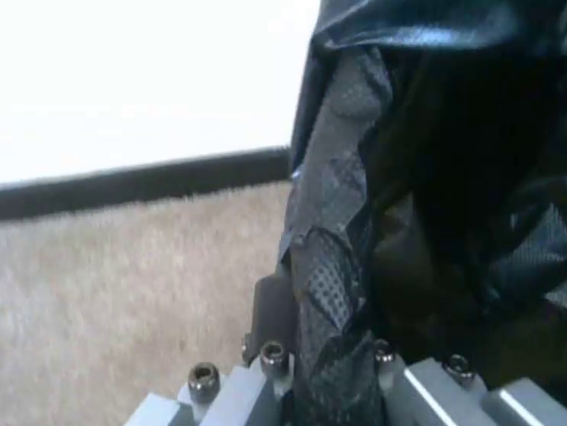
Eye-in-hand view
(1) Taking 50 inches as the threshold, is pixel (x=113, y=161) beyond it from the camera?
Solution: no
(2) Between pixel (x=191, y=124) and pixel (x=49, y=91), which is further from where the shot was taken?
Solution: pixel (x=191, y=124)
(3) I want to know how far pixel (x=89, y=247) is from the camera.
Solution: 21.6 inches
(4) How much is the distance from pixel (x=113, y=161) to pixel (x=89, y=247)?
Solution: 4.1 inches
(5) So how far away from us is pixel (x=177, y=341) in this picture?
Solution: 18.9 inches
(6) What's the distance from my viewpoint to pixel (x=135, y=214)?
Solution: 23.0 inches
